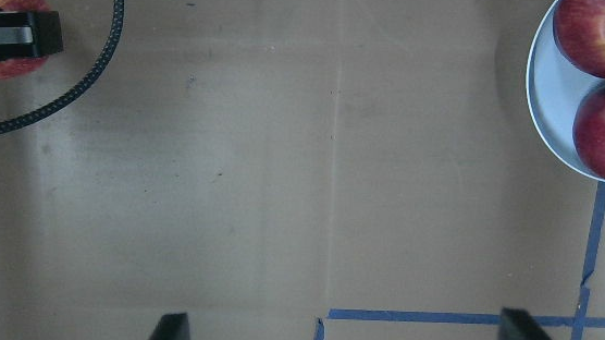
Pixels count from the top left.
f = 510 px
<question>What depth does the camera see the plate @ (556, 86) at? Answer in centimeters. Tell me briefly.</question>
<answer>40.8 centimeters, roughly.</answer>
<question>Left/right offset of the plate with respect to the end effector? Answer in centimeters. Tell me briefly.</question>
<answer>19.1 centimeters to the right or so.</answer>
